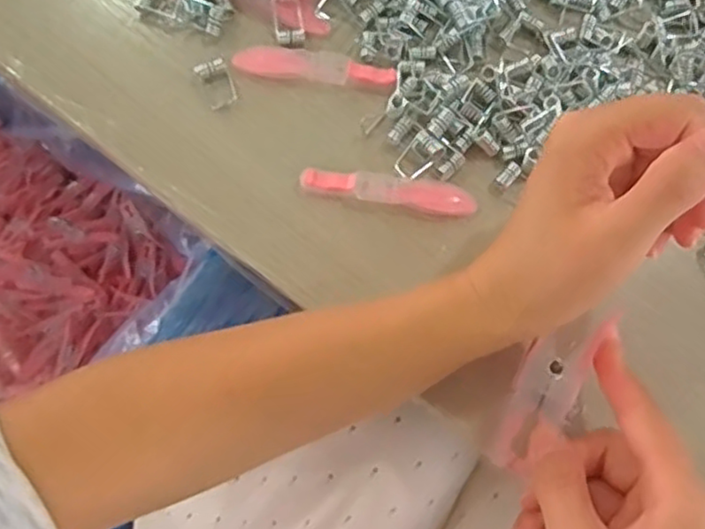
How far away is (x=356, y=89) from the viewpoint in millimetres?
327

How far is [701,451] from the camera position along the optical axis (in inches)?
10.81

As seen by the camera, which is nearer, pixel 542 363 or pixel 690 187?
pixel 690 187

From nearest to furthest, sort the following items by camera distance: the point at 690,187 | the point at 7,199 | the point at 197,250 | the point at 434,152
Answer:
the point at 690,187 < the point at 434,152 < the point at 197,250 < the point at 7,199

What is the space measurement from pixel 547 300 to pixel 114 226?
743 mm

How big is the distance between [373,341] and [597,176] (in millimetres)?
100

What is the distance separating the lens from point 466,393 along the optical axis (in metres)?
0.287

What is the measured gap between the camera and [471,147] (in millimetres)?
313

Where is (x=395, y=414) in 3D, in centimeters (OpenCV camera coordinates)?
(2.2, 7.2, 32.4)

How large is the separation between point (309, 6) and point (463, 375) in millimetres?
194

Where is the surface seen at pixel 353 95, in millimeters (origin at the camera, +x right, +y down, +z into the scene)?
(2, -83, 327)

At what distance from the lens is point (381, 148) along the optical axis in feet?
1.051

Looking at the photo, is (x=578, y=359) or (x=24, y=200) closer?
(x=578, y=359)

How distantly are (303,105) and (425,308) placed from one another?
0.429 ft

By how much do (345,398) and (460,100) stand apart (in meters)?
0.150

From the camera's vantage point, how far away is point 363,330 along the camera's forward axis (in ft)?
0.833

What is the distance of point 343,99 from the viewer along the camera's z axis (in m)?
0.326

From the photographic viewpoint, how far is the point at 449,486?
335mm

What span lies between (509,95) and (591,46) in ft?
0.167

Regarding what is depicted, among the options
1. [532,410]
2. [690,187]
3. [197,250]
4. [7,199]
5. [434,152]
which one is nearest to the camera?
[690,187]

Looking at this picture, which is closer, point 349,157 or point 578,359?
point 578,359

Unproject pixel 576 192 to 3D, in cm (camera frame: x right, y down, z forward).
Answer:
(7.6, -2.4, 21.8)

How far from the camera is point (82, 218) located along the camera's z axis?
0.887 meters
